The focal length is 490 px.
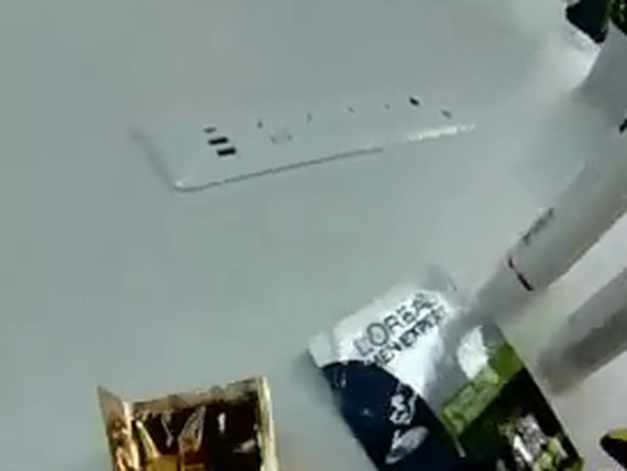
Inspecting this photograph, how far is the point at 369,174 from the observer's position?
25.8 centimetres

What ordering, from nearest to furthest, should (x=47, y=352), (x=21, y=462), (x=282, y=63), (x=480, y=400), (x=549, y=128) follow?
(x=21, y=462) < (x=47, y=352) < (x=480, y=400) < (x=282, y=63) < (x=549, y=128)

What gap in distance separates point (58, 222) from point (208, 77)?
0.435ft

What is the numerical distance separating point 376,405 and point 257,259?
2.86 inches

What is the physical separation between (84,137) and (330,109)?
145 millimetres

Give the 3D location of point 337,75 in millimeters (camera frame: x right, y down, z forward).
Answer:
(20, -106, 317)

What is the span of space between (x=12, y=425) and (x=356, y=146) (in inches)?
8.51

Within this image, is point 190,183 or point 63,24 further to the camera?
point 63,24

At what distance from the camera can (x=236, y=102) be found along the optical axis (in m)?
0.252

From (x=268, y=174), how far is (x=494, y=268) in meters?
0.130

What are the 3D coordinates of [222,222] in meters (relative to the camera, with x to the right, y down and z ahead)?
(-0.037, -0.005, 0.196)

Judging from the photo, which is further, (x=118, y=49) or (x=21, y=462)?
(x=118, y=49)

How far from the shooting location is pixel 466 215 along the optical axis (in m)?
0.272

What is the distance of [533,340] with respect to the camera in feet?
0.759

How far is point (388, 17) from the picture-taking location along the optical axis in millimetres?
444

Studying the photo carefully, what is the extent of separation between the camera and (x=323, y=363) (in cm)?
17.4

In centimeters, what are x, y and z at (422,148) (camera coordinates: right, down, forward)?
(7.0, -5.3, 29.7)

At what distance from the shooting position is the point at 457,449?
17.3 centimetres

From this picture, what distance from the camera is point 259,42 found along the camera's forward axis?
308mm

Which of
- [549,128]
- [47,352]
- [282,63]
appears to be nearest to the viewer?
[47,352]

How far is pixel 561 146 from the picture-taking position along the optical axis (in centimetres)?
42.1

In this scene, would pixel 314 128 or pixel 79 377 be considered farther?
pixel 314 128

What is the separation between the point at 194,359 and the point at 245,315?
0.087ft
